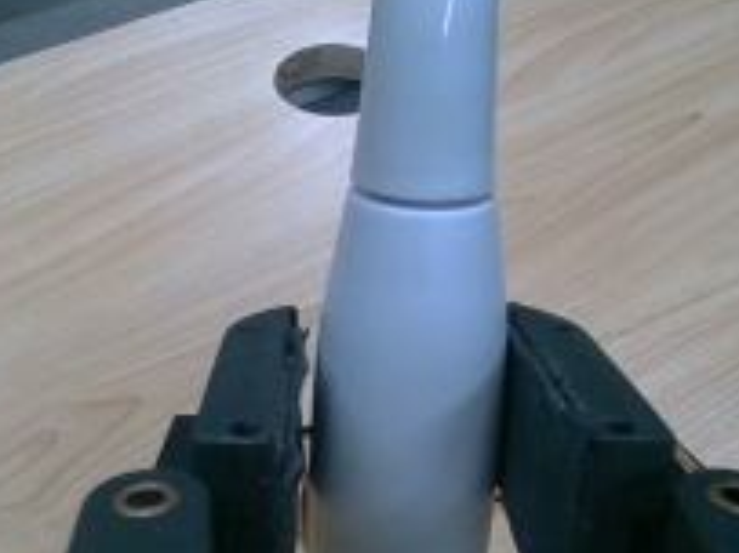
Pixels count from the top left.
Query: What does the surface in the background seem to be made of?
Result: Wood or wood-look laminate
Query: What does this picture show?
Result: A smooth, pale grey or white tapered object stands between two dark gripper fingers, with a light wood-grain surface that has a round hole in it behind.
Query: Note to self: check how much farther the surface at (100, 201) is from the camera than the point @ (413, 329). (Unit: meters)
Result: Around 0.198 m deeper.
